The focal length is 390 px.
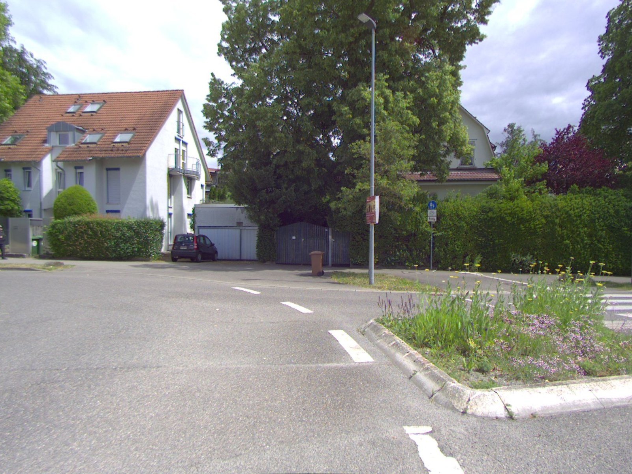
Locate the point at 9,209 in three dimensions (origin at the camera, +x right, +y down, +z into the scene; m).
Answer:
(-18.75, -1.62, 23.61)

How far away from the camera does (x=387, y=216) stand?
61.3 feet

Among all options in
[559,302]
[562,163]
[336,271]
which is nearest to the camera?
[559,302]

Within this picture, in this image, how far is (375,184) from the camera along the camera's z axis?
50.2 ft

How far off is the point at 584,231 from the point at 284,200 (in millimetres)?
13788

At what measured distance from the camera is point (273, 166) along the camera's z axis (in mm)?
18942

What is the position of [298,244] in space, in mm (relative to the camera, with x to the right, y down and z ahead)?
(-906, 388, 19656)

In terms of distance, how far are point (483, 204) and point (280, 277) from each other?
36.0ft

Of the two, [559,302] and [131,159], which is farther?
[131,159]

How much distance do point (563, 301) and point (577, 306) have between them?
0.19 meters

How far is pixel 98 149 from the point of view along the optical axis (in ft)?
81.6

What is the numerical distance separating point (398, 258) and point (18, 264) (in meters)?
17.2

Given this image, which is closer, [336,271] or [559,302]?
[559,302]

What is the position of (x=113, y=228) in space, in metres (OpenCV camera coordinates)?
(-10.58, -0.39, 20.27)

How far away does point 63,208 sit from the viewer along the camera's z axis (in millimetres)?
20544

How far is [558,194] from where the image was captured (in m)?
18.5

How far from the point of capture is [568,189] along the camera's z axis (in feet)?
61.1

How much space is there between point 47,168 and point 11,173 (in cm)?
227

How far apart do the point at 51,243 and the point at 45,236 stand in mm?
1023

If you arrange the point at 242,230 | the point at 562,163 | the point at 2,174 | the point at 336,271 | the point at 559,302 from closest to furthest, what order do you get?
the point at 559,302, the point at 336,271, the point at 562,163, the point at 242,230, the point at 2,174

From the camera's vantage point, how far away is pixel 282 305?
8088mm

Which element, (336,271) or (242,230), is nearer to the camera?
(336,271)

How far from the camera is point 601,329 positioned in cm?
572
